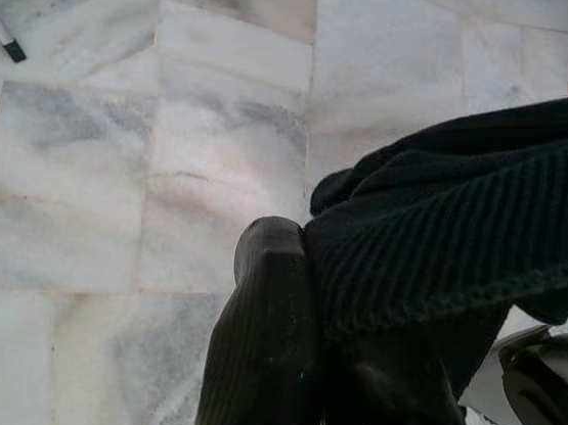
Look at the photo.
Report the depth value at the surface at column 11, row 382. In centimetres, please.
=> 61.4 cm
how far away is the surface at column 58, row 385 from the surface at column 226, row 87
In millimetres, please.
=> 582 mm
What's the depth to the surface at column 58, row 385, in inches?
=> 24.6 in
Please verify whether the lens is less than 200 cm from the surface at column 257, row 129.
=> yes
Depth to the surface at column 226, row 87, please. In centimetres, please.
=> 79.0 cm
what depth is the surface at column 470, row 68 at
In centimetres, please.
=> 90.4 cm
